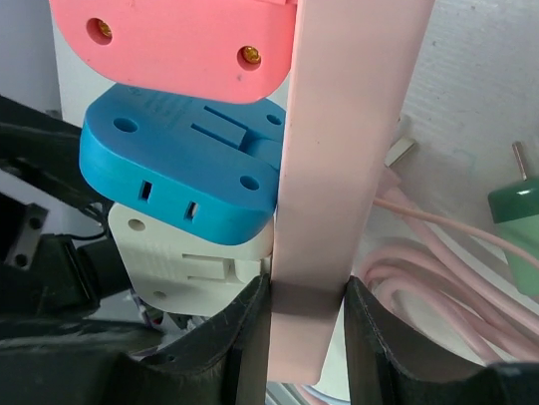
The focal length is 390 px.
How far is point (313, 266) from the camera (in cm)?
12.7
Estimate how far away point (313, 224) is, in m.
0.116
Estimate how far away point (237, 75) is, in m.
0.088
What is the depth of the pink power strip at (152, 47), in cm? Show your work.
True size ≈ 4.9 cm
Edges: (72, 47), (292, 47)
Size in pixels = 292 - 72 = 220 px
Depth = focal length · true size / size in pixels = 390 · 4.9 / 220 = 8.7 cm
